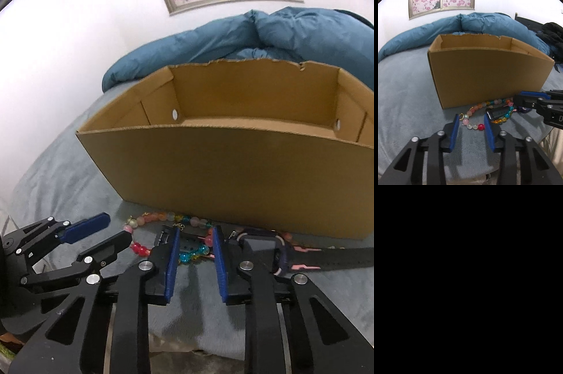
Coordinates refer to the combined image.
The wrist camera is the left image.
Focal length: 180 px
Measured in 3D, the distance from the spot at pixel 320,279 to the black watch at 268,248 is 5.0 cm.
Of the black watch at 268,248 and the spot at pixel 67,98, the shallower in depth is the black watch at 268,248.
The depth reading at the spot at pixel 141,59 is 54.5 cm.
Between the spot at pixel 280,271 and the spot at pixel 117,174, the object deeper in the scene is the spot at pixel 117,174.
